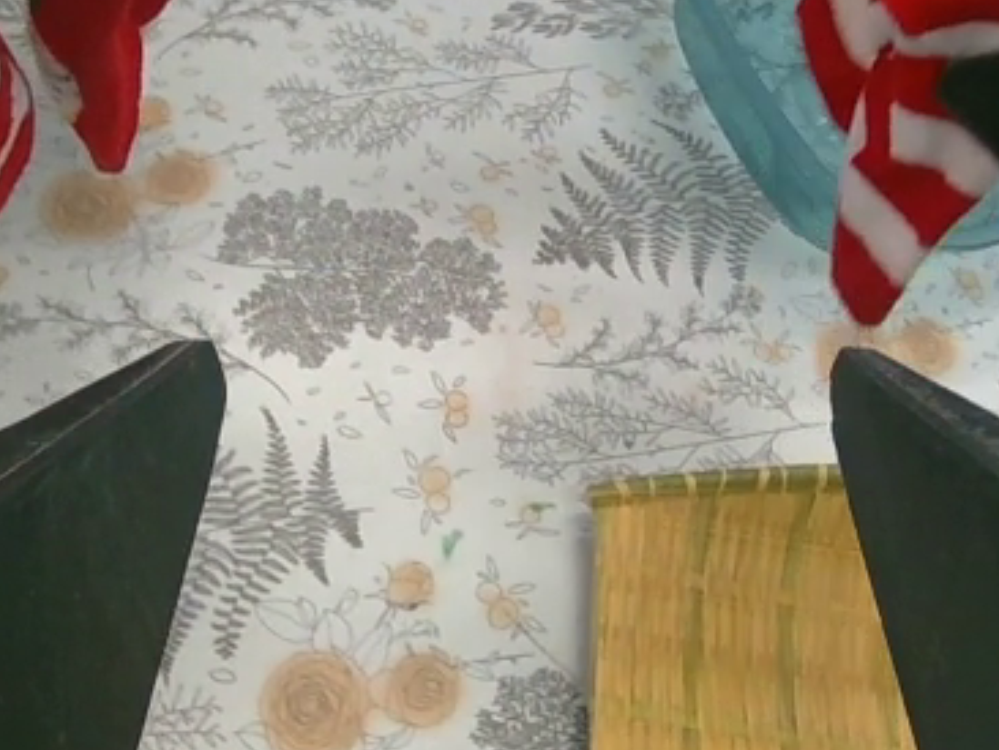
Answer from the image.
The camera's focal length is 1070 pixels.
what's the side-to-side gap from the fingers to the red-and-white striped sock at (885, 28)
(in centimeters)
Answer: right: 9.4 cm
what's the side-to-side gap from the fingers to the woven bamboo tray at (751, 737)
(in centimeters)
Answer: right: 8.6 cm
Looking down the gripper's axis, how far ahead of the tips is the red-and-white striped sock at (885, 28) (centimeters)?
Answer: approximately 14.4 cm
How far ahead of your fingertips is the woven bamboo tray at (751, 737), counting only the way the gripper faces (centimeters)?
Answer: approximately 3.5 cm
